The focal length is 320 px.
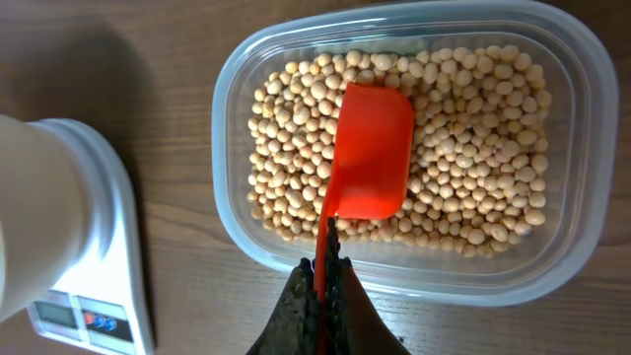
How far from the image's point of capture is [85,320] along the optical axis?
300 mm

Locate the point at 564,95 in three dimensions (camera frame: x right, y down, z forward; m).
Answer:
(0.094, -0.030, 0.118)

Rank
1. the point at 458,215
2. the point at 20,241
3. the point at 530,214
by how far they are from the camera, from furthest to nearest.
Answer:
the point at 20,241, the point at 458,215, the point at 530,214

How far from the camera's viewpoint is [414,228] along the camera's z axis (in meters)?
0.164

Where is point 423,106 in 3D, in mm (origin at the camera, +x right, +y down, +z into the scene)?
(51, -32, 147)

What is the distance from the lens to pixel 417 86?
0.147m

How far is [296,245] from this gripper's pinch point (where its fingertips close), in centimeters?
6.9

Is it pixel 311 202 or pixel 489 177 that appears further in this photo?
pixel 311 202

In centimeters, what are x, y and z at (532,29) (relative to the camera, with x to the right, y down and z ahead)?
(7.8, -5.2, 11.3)

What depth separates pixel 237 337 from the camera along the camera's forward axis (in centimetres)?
26.1

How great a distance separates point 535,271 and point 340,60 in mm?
120

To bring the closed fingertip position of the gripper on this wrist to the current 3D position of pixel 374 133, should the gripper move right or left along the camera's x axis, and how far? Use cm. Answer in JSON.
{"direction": "right", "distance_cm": 2.6}

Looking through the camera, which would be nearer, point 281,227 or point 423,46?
point 423,46

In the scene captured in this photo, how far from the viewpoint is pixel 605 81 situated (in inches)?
4.09

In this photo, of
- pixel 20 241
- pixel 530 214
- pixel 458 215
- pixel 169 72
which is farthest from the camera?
pixel 169 72

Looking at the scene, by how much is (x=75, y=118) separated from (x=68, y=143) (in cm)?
6.1

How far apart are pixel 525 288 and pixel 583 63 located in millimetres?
81

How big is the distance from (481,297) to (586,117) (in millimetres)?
76

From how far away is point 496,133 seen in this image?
0.139 metres

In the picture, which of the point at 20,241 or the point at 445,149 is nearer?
the point at 445,149

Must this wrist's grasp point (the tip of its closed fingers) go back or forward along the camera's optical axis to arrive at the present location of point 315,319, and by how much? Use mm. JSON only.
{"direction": "back", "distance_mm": 27}

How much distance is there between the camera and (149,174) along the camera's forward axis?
272mm

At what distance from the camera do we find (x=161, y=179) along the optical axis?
0.268m

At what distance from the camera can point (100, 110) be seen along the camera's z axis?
0.284m

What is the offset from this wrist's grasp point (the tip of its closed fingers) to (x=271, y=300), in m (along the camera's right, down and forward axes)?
(-0.031, 0.061, 0.150)

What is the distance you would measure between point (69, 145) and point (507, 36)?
11.68 inches

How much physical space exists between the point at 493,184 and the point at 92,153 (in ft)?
0.933
